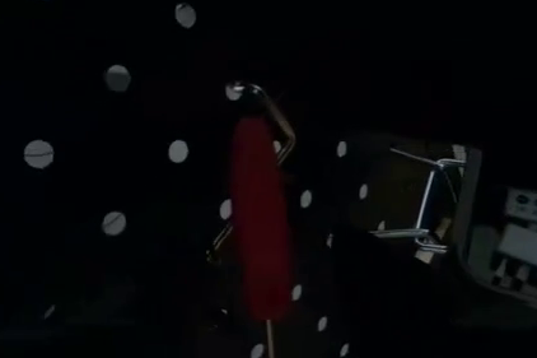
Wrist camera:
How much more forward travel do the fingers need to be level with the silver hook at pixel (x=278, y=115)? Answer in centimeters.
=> 7.5
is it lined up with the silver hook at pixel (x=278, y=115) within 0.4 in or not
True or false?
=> False.
